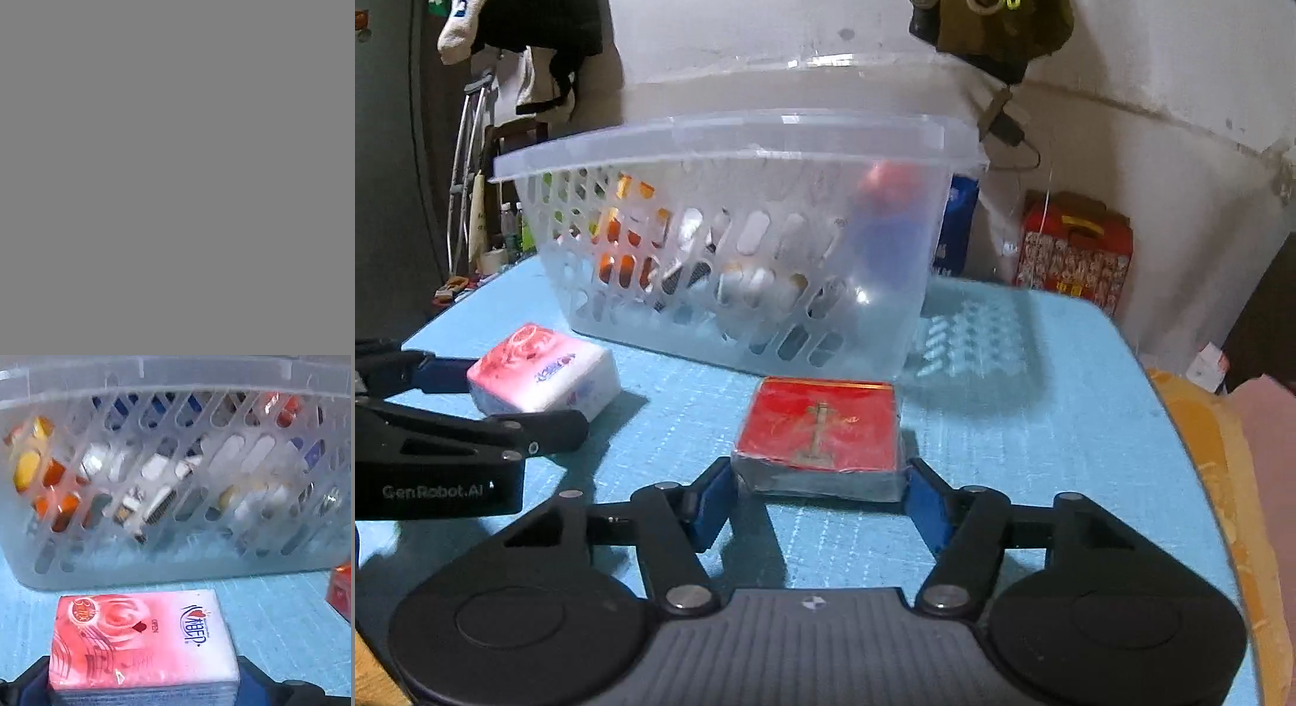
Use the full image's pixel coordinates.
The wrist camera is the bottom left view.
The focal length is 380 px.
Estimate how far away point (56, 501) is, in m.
0.184
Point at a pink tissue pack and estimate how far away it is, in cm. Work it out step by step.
Pixel: (140, 651)
Opposite edges: (49, 661), (235, 653)
Apparent span = sqrt((235 - 49)^2 + (661 - 653)^2) = 186 px
True span: about 6.8 cm
Depth = focal length * true span / apparent span = 380 * 6.8 / 186 = 13.9 cm
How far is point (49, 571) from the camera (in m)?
0.215
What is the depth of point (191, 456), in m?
0.170
